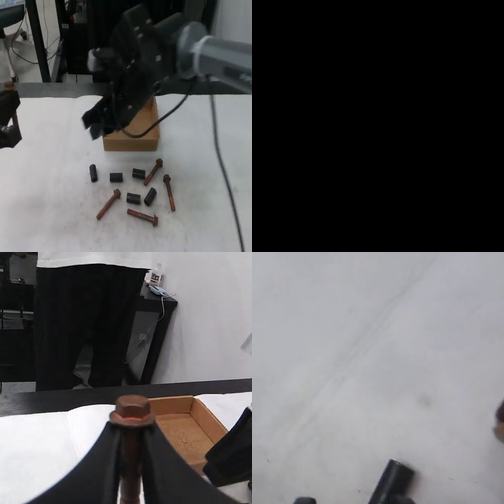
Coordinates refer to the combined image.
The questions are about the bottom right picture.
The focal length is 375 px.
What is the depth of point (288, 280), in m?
0.304
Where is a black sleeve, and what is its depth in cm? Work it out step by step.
Position in the image: (391, 486)
Endpoints: (378, 482), (402, 494)
Apparent size = sqrt((402 - 378)^2 + (494 - 482)^2) = 27 px
True size: about 1.6 cm
Depth = focal length * true size / apparent size = 375 * 1.6 / 27 = 22.2 cm
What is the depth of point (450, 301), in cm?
25.9
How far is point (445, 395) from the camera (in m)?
0.247
